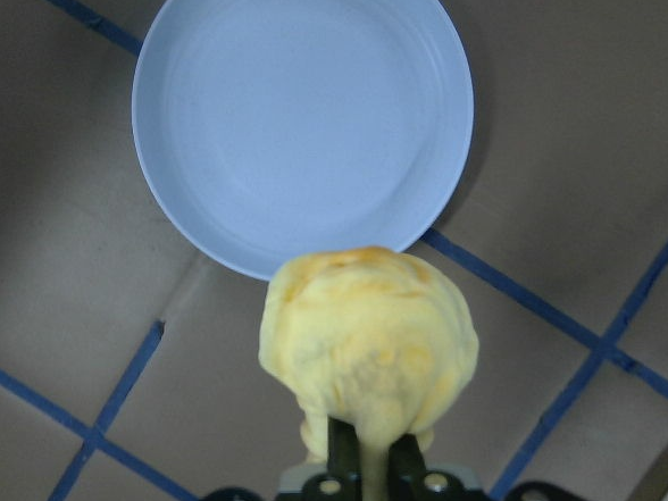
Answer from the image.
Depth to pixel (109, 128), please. approx. 34.1 cm
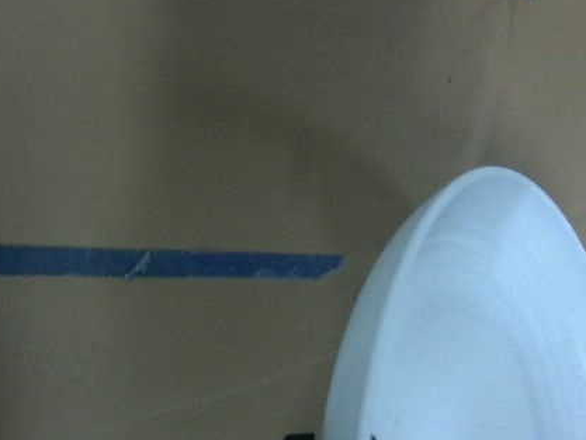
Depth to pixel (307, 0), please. approx. 23.1 cm
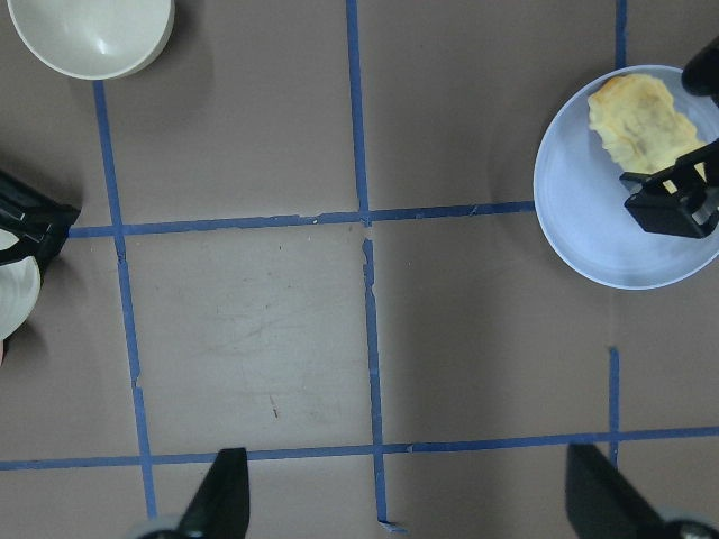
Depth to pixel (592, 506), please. approx. 12.8 cm
